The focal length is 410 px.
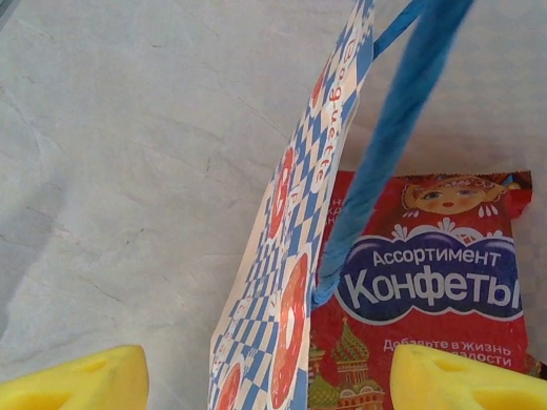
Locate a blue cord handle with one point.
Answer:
(409,116)

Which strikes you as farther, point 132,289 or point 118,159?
point 118,159

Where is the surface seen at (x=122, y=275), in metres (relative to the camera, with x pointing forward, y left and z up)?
(0.340, 0.126, -0.059)

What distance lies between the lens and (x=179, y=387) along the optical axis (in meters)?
0.325

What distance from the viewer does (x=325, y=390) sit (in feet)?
0.891

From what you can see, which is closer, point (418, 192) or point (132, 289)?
point (418, 192)

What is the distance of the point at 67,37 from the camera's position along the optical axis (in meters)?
0.390

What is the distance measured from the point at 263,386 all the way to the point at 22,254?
10.84 inches

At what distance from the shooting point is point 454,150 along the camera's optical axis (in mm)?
321

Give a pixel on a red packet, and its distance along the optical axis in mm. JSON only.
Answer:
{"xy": [430, 284], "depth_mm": 267}

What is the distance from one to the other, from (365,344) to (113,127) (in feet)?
0.929

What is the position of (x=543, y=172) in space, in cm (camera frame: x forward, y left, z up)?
(29.9, -19.4, 2.3)

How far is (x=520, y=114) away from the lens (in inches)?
10.14

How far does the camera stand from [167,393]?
12.65 inches

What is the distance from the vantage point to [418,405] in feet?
0.258

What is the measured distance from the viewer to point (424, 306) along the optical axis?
26.9 centimetres

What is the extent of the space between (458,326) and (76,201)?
309 millimetres

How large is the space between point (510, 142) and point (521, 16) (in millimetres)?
122

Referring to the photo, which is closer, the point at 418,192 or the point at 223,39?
the point at 418,192
